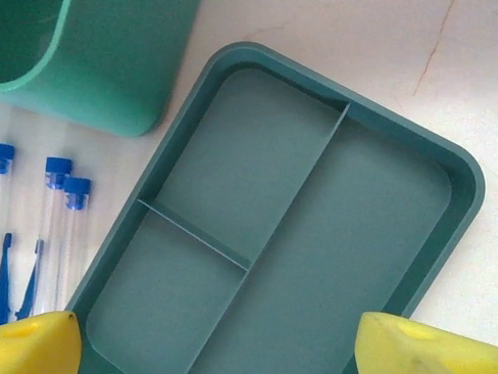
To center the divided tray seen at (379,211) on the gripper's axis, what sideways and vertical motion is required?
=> Right 8.9 centimeters and down 3.8 centimeters
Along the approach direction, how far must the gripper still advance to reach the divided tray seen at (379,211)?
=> ~12.5 centimeters
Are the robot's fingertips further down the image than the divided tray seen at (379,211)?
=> Yes
